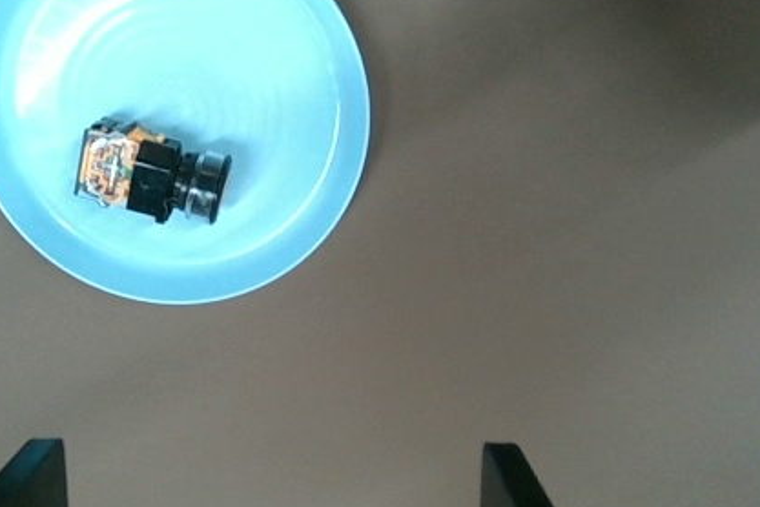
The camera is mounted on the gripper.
### how far sideways is the light blue plate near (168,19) from the tool tip
5.8 cm left

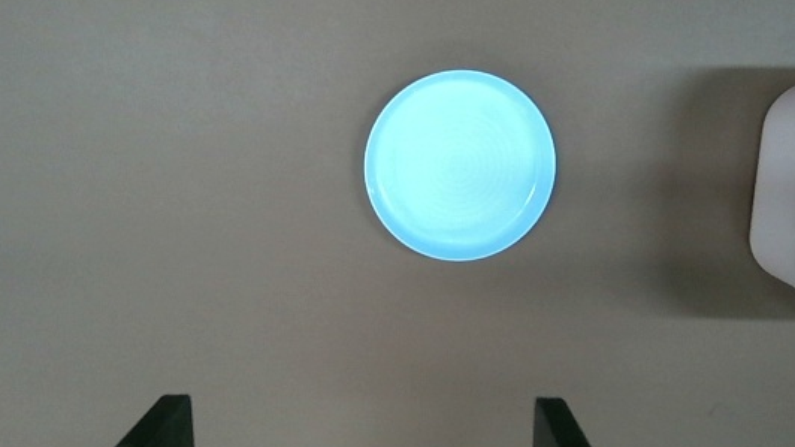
### how far sideways is the light blue plate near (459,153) from the tool tip
6.9 cm right

